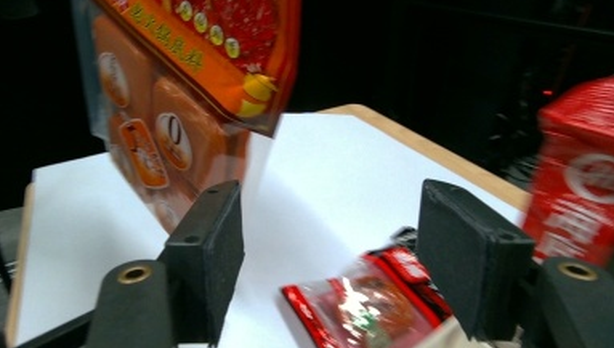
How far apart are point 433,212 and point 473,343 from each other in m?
0.172

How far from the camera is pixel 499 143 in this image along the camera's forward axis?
1701 mm

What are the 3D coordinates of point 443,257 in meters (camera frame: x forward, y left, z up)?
(0.088, -0.034, -0.021)

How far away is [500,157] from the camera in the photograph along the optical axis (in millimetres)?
1749

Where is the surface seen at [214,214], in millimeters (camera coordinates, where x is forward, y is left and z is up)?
(80, 22, -9)

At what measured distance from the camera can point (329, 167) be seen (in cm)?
49.5

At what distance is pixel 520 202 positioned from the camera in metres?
0.449

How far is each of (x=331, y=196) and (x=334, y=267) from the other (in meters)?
0.116

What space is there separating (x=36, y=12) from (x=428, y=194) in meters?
0.307

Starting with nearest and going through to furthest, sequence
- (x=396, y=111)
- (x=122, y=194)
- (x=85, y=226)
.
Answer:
(x=85, y=226), (x=122, y=194), (x=396, y=111)

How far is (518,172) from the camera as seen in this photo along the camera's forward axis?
5.722ft

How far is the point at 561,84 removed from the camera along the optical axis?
1757 millimetres

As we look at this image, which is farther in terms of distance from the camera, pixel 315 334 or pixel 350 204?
pixel 350 204

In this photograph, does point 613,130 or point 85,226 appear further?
point 85,226

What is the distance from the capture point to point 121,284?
60 mm

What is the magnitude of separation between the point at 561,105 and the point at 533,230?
0.234ft

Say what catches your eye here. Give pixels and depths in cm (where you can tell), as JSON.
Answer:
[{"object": "bag", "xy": [194, 61]}, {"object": "packet", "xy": [363, 308], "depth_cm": 27.6}]

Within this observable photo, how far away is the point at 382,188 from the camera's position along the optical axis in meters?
0.454
